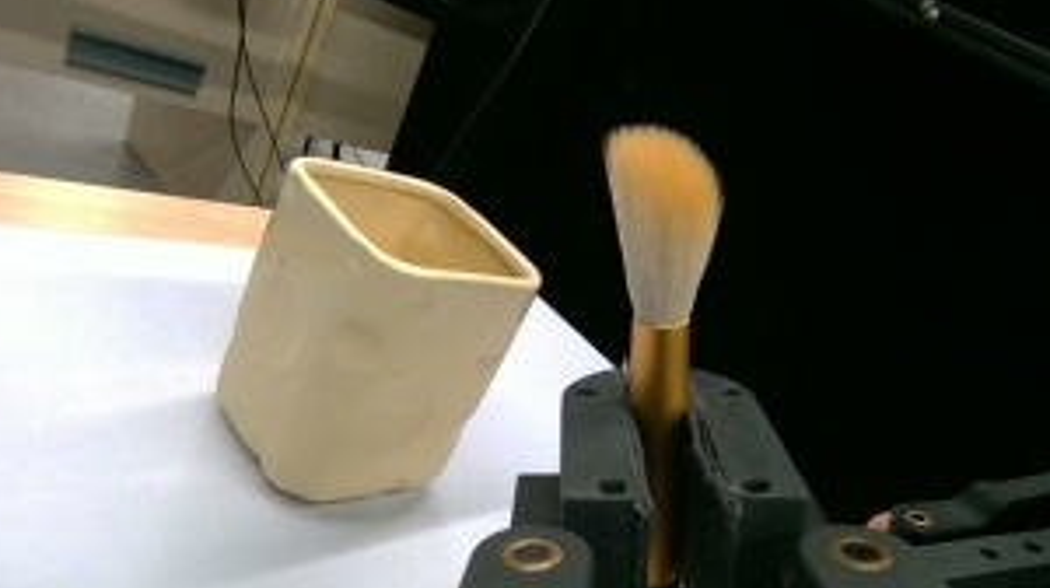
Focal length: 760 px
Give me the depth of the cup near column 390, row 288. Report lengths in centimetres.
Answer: ~24.1 cm
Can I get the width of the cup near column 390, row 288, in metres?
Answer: ~0.096 m
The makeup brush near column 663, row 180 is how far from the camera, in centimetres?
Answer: ~9.5 cm
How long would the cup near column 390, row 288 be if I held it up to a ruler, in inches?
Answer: ~5.4 in
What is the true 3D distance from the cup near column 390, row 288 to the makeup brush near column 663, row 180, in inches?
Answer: ~6.3 in
